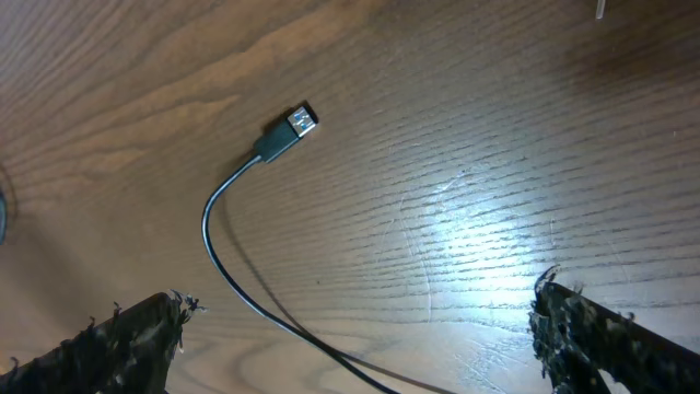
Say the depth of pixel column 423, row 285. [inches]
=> 8.1 in
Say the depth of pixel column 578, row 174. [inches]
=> 5.8 in
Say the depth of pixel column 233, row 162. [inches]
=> 9.1 in
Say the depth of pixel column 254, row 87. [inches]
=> 7.9 in
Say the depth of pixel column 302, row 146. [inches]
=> 8.0 in
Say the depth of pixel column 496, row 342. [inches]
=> 7.9 in
